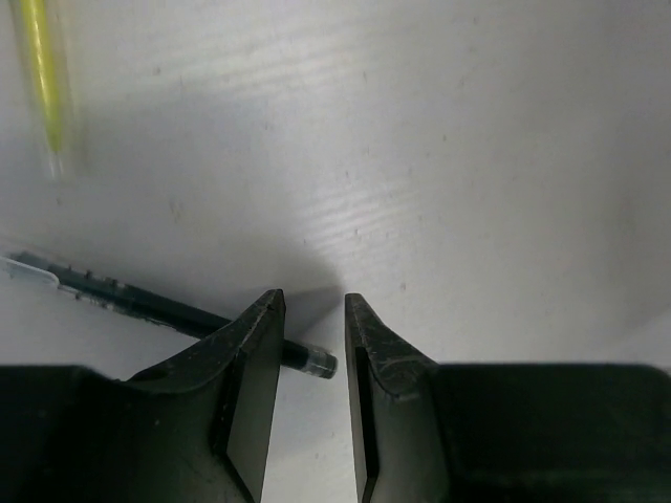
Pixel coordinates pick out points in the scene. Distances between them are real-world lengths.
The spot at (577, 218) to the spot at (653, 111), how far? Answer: That's roughly 5.5 centimetres.
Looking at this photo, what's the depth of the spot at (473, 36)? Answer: It's 14.3 centimetres away.
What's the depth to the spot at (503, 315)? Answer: Its depth is about 18.3 centimetres.
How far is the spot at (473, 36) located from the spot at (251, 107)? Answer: 8.2 centimetres or so.
